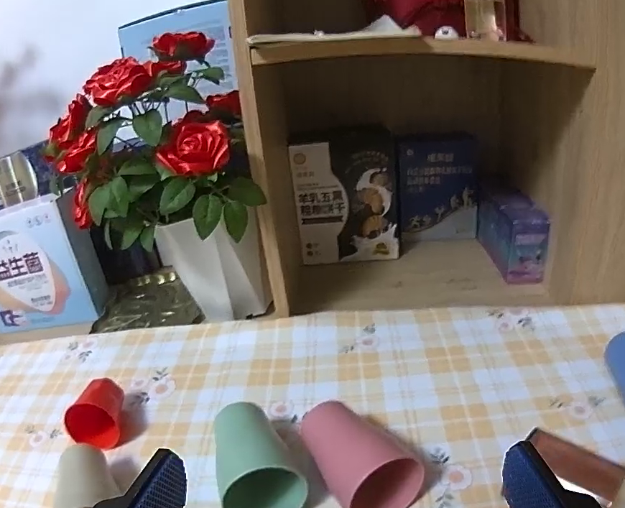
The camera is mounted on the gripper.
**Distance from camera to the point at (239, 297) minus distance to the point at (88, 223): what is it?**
8.8 centimeters

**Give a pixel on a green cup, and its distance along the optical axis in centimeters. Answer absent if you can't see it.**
(256, 461), 30.7 centimeters

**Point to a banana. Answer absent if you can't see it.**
absent

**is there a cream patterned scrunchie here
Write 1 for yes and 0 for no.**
0

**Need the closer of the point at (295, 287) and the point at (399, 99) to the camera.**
the point at (295, 287)

